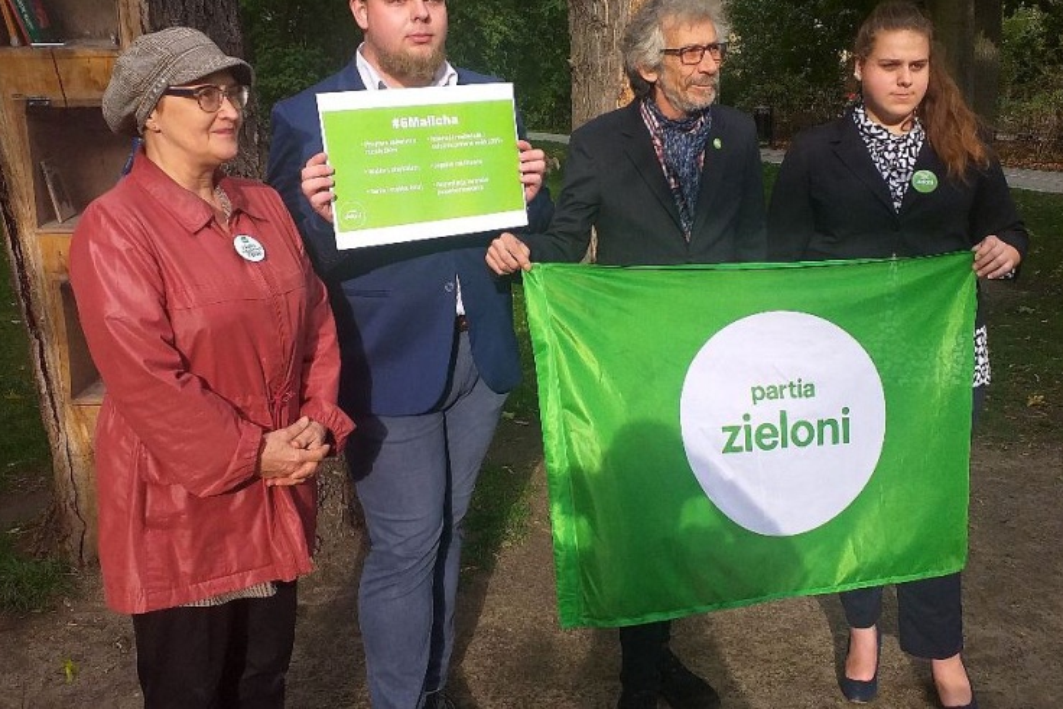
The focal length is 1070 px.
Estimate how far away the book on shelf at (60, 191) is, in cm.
437.9
